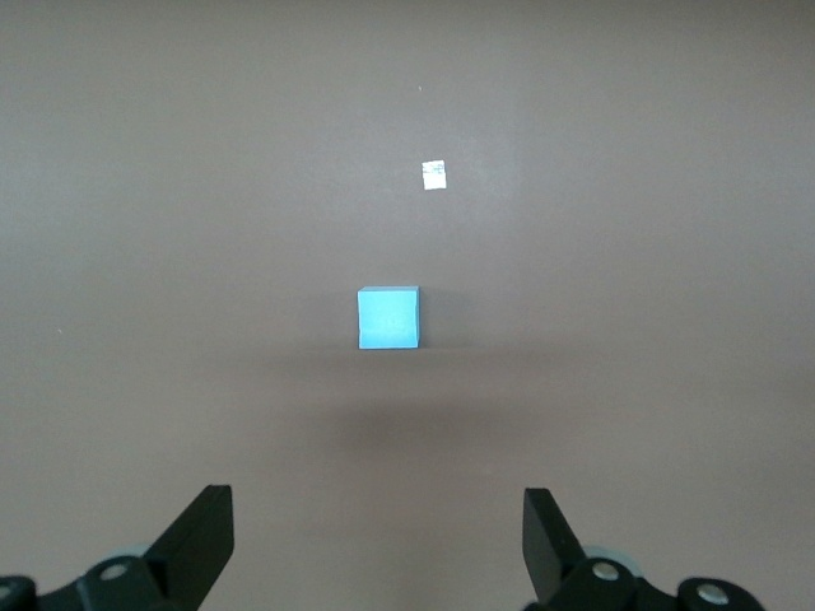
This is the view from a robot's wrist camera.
Query: Would moving the gripper 230 mm in its pointing direction leave it still before the blue block?
Result: Yep.
Query: What does the arm have to do, in the gripper's frame, to bring its fingertips to the small pale scrap @ column 434, row 175, in mm?
Result: 35 mm to the right, 178 mm up, 397 mm forward.
Query: Does the direction the gripper faces take it within 20 mm of the blue block?
Result: Nope.
